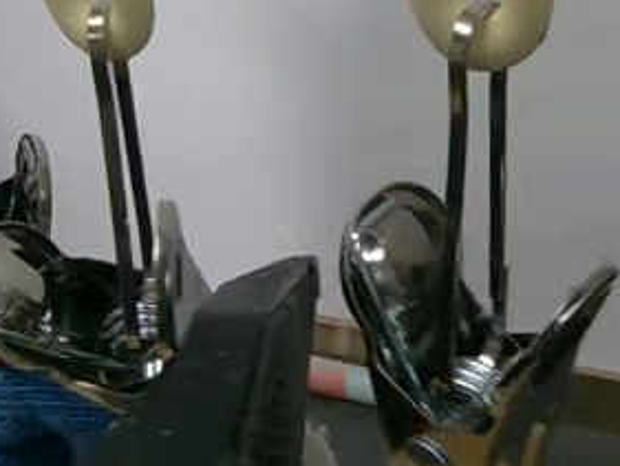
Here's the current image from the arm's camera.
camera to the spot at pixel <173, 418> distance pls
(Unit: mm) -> 73 mm
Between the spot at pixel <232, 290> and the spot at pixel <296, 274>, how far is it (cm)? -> 0.9 cm
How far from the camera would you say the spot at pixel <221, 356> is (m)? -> 0.079 m
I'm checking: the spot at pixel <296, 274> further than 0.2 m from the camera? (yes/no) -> no
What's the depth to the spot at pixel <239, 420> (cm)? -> 7.2 cm
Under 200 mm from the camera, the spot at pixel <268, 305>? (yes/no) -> yes
